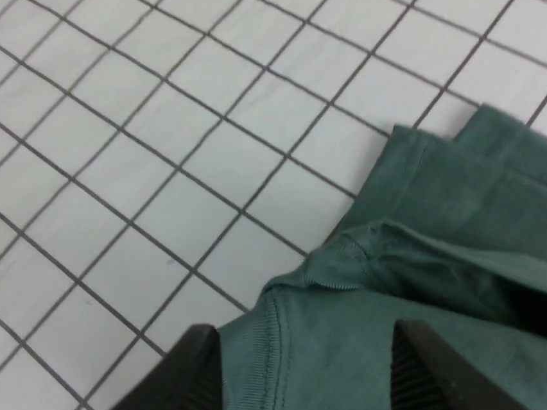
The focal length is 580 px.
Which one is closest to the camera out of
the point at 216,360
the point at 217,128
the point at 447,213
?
the point at 216,360

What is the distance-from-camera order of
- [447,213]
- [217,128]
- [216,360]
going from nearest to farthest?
[216,360], [447,213], [217,128]

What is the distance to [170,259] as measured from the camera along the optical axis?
12.44 inches

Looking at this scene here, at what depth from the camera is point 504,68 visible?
0.320 m

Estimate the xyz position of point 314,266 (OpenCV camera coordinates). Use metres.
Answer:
(0.020, 0.030, 0.281)

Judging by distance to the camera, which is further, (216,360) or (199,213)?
(199,213)

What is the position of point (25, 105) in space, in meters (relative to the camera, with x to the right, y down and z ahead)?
(-0.165, -0.066, 0.393)

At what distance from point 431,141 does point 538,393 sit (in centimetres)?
13.2

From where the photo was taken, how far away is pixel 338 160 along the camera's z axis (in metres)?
0.322

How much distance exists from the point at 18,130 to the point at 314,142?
7.74 inches

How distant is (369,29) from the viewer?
355 millimetres

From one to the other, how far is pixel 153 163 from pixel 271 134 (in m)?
0.073

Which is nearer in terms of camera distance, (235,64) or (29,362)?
(29,362)

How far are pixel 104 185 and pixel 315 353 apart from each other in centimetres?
16.7

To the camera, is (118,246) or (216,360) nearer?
(216,360)

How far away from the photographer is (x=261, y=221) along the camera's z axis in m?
0.316

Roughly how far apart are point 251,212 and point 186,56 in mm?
129

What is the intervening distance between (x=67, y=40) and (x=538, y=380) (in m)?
0.363

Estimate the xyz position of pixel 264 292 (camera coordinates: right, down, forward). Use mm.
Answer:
(-5, 44, 288)

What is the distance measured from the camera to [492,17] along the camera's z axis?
1.102 feet

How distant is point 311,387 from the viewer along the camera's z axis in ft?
0.854

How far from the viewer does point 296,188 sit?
32.1 cm

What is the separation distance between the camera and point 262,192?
0.324m
